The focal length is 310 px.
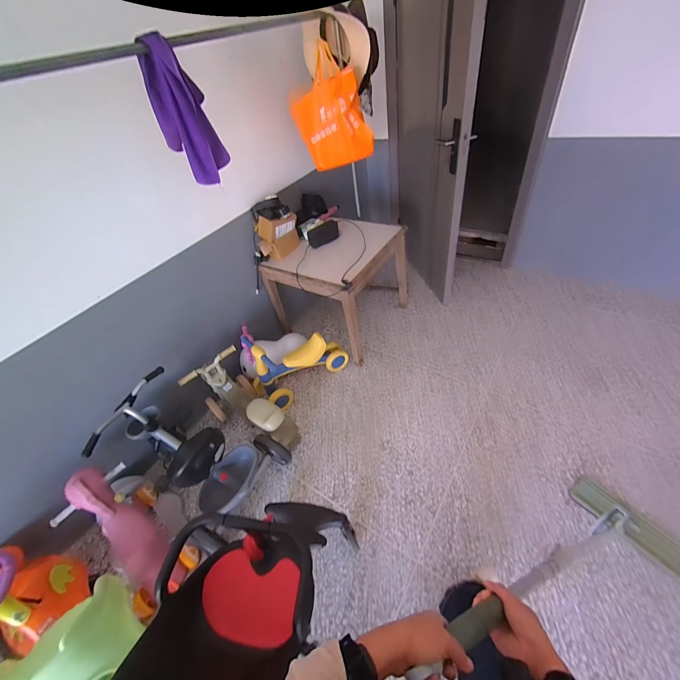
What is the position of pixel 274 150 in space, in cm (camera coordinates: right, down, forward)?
(-36.9, -106.7, 172.8)

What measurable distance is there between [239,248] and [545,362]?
6.046ft

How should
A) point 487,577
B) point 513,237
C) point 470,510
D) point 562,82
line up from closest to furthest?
point 487,577 → point 470,510 → point 562,82 → point 513,237

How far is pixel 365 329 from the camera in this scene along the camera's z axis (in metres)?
2.128

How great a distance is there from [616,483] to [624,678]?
0.622 meters

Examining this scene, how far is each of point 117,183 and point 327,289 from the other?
98.7 centimetres

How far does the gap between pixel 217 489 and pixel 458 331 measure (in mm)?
1606

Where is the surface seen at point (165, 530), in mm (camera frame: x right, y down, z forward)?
(-795, 867, 1397)

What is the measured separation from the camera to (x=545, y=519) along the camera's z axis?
119.7 centimetres

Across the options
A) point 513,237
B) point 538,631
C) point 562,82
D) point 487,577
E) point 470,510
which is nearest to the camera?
point 538,631

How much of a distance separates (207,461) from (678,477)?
74.10 inches

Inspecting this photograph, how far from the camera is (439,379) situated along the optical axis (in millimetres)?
1743

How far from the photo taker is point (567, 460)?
4.430 feet

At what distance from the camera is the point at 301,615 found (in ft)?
2.125

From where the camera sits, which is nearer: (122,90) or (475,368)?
(122,90)

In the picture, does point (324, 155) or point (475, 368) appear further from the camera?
point (475, 368)

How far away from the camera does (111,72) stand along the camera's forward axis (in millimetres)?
1160

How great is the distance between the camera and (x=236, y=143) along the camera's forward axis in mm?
1570

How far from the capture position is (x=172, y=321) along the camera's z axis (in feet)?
5.322

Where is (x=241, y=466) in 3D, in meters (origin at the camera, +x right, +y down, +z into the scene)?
(-0.443, 0.570, 1.379)

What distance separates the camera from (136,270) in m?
1.415

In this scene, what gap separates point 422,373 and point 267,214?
1.229m

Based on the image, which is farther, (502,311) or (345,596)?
(502,311)
